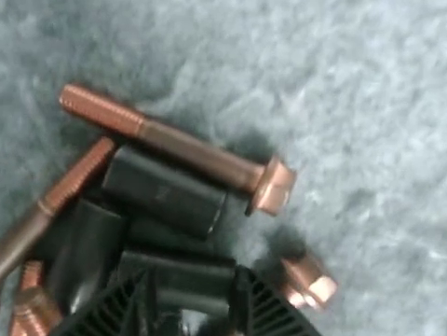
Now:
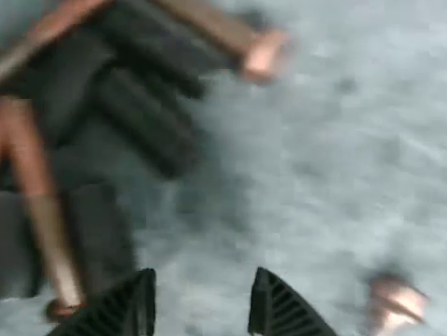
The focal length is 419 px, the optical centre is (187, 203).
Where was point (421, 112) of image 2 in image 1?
out of view
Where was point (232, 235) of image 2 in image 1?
out of view
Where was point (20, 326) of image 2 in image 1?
out of view
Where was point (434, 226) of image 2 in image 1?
out of view
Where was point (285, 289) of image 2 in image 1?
on the gripper
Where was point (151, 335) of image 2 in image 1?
on the gripper
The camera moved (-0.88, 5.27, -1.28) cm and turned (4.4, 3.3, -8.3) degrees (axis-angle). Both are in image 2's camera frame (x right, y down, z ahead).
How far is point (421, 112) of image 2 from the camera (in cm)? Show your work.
In image 1: out of view, so can't triangulate
Depth ≈ 13.9 cm
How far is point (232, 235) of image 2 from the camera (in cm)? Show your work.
In image 1: out of view, so can't triangulate
Depth ≈ 14.2 cm
